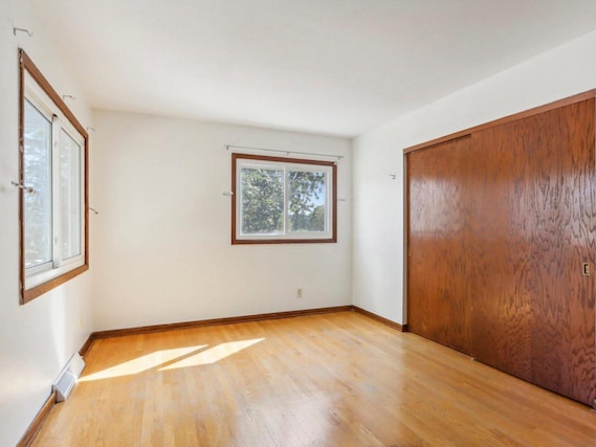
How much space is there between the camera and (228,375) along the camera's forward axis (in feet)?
9.43

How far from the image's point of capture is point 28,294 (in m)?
1.98

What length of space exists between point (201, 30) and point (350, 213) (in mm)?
3305

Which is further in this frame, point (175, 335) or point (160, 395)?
point (175, 335)

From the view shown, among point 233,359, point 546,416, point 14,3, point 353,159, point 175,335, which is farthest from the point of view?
point 353,159

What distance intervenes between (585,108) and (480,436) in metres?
2.20

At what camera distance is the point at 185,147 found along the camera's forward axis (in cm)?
423

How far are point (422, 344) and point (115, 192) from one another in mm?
3668

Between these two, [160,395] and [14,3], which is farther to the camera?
[160,395]

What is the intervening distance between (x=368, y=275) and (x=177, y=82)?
321cm

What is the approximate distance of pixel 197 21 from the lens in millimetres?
2203

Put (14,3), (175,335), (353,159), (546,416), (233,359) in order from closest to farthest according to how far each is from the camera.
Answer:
1. (14,3)
2. (546,416)
3. (233,359)
4. (175,335)
5. (353,159)

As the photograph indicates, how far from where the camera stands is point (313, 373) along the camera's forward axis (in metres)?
2.90

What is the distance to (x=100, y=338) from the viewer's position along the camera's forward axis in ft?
12.6

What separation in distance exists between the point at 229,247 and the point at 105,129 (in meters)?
1.90

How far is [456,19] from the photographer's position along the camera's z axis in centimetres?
212

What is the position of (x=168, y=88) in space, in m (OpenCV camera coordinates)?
(-1.19, -1.24, 3.28)

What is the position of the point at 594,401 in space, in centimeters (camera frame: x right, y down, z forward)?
(193, 116, 222)

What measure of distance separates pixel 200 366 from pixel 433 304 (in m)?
2.37

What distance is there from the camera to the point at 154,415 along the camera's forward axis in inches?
90.0

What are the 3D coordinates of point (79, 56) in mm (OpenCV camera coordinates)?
(-1620, -1242, 2675)

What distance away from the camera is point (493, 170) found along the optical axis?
2965 millimetres

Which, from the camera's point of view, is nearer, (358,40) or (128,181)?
(358,40)
